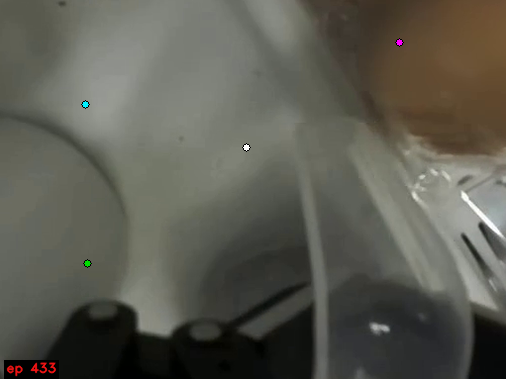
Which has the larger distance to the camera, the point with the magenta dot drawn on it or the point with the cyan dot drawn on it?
The point with the cyan dot drawn on it.
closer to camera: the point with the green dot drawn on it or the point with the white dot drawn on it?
The point with the green dot drawn on it.
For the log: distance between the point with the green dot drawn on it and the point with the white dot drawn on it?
2.4 inches.
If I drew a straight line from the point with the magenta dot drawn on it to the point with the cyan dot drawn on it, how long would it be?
3.6 inches.
